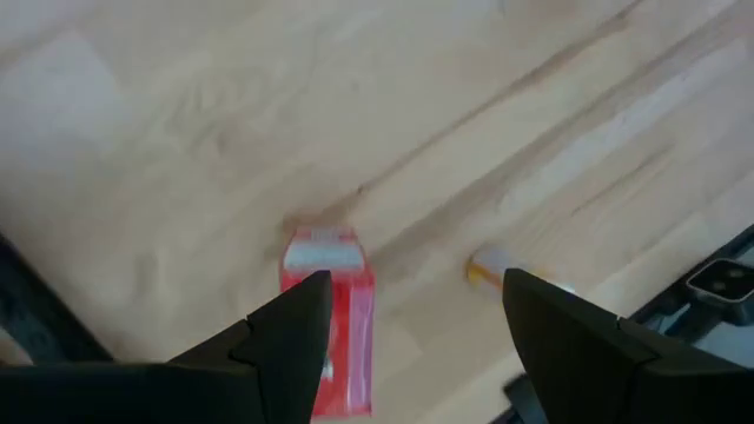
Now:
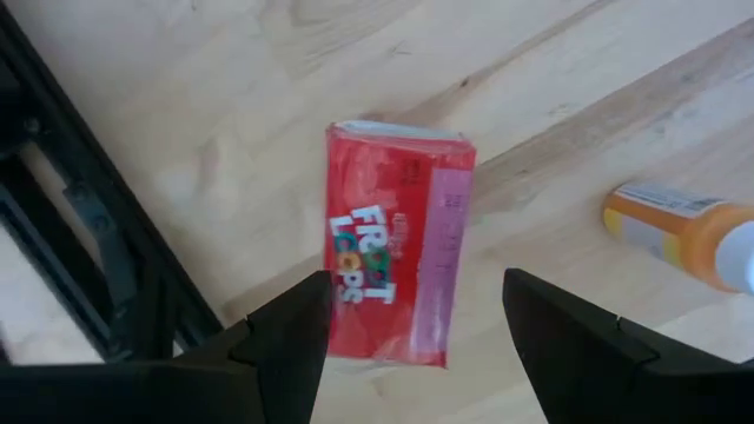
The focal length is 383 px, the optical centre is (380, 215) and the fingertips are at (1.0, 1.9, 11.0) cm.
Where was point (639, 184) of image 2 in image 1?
[487, 250]
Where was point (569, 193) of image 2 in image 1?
[443, 261]
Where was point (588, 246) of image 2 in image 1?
[460, 298]
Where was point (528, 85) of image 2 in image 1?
[405, 188]
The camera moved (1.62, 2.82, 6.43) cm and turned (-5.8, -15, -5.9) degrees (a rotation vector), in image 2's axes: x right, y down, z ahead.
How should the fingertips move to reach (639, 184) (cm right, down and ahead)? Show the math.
In image 1: (487, 250)
Lens distortion: small
With the camera's turn undone = (487, 250) rotated by (5.8, 15, 5.9) degrees = (603, 230)
Disparity in y = 230 - 184 = 46 px
Pixels from centre = 230 - 215 = 15 px
Depth = (focal length * move down - pixels from centre * move ahead) / disparity = (383 * 2.82 - 15 * 6.43) / 46 = (1080.06 - 96.45) / 46 = 983.61 / 46 = 21.4 cm
Right of the camera ~ 14.7 cm
Down from the camera ~ -1.8 cm
From the fingertips = (right, down, depth) - fingertips = (14.7, -1.8, 21.4) - (1.0, 1.9, 11.0) = (13.7, -3.7, 10.4) cm
Is that point where the fingertips would close? no
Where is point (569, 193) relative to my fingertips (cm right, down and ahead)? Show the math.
In image 1: (443, 261)
Lens distortion: small
With the camera's turn undone = (443, 261) rotated by (5.8, 15, 5.9) degrees = (549, 236)
Disparity in y = 236 - 193 = 43 px
Pixels from centre = 236 - 215 = 21 px
Depth = (focal length * move down - pixels from centre * move ahead) / disparity = (383 * 2.82 - 21 * 6.43) / 43 = (1080.06 - 135.03) / 43 = 945.03 / 43 = 22.0 cm
Right of the camera = (x - centre x) * depth / focal length = (569 - 380) * 22.0 / 383 = 10.9 cm
Down from the camera = (y - centre y) * depth / focal length = (193 - 215) * 22.0 / 383 = -1.3 cm
From the fingertips = (right, down, depth) - fingertips = (10.9, -1.3, 22.0) - (1.0, 1.9, 11.0) = (9.9, -3.2, 11.0) cm
Is that point where the fingertips would close? no
